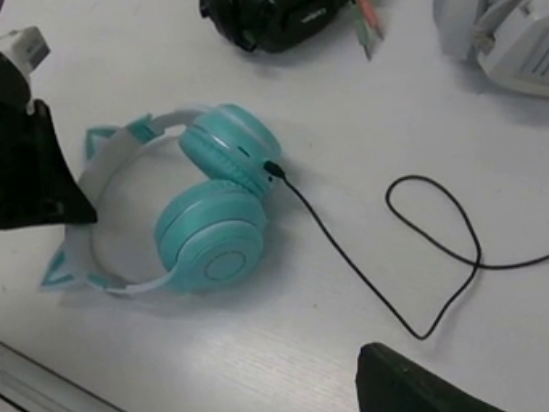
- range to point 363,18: 575 mm
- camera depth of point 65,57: 702 mm
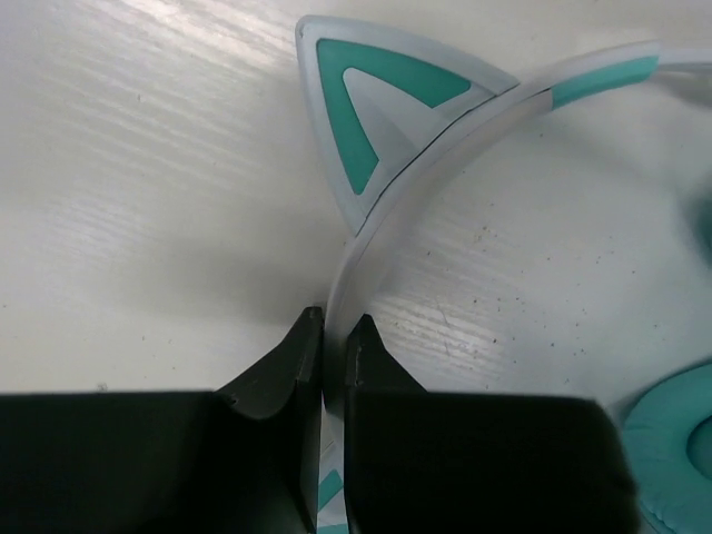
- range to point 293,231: 139 mm
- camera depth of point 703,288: 160 mm
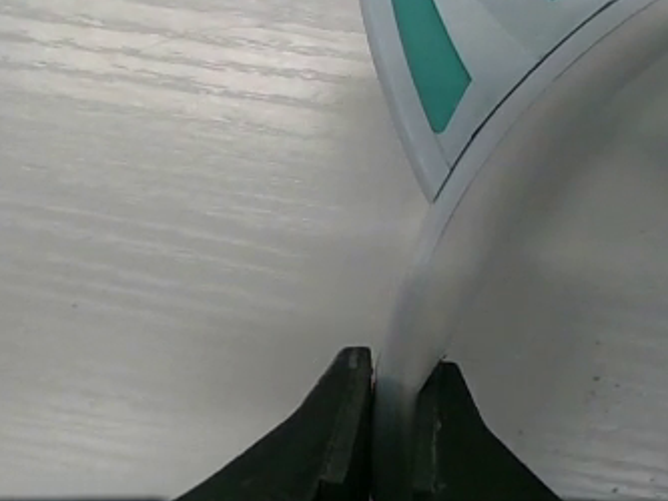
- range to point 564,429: 166 mm
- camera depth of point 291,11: 157 mm
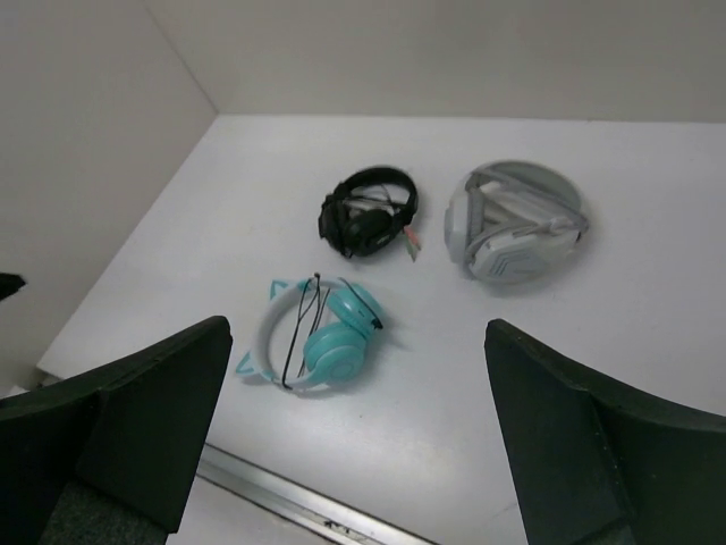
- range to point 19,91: 743 mm
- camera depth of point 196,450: 123 mm
